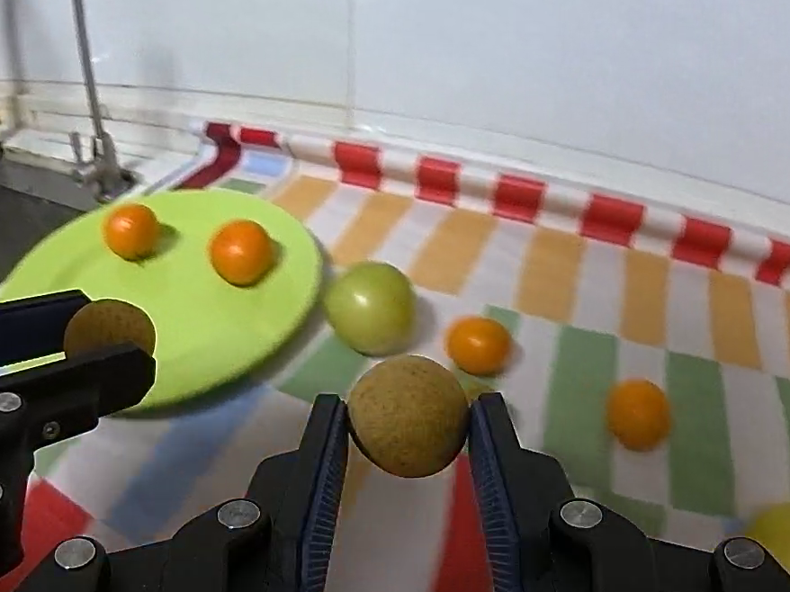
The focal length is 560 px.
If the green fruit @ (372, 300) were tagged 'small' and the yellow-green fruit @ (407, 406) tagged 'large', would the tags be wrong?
yes
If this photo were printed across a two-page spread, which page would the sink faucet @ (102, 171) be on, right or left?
left
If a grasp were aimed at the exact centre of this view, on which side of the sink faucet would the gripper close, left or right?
right
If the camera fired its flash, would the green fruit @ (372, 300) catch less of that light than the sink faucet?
no
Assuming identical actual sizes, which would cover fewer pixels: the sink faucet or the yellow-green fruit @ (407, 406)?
the sink faucet
